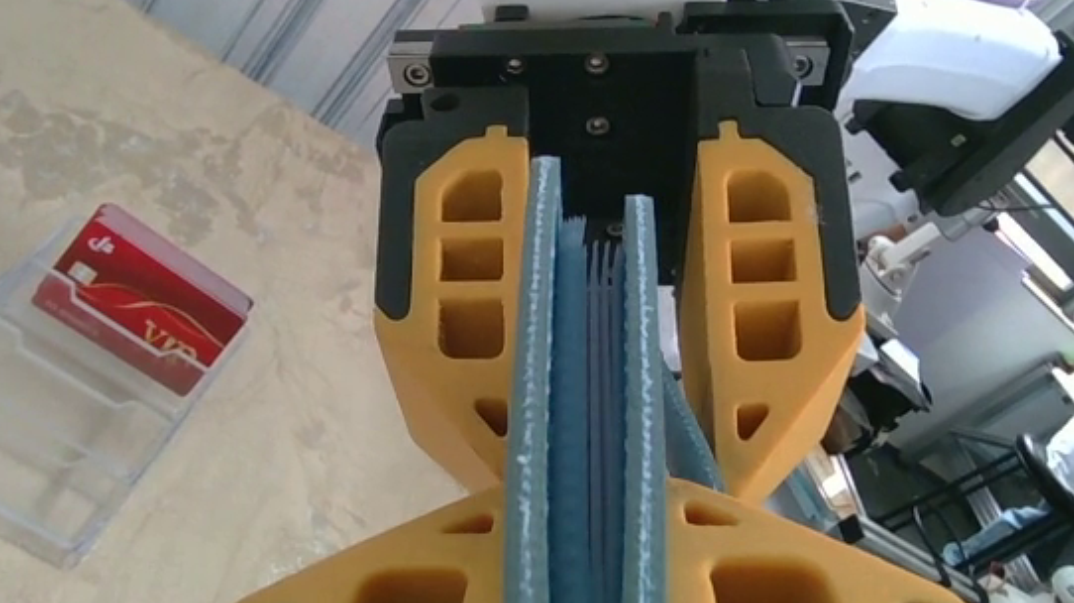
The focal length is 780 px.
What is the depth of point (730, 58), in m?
0.151
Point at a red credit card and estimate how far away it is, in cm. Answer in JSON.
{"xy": [175, 314], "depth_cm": 38.4}
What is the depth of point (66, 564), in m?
0.340
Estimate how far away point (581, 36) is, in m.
0.155
